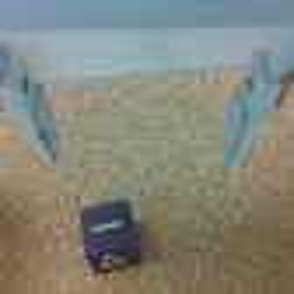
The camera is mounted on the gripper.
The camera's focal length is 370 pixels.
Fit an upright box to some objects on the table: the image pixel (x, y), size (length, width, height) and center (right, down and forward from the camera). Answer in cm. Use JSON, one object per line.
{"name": "purple cube block", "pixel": [110, 243], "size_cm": [3.5, 3.4, 3.5], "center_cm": [-2.4, 6.4, 25.6]}

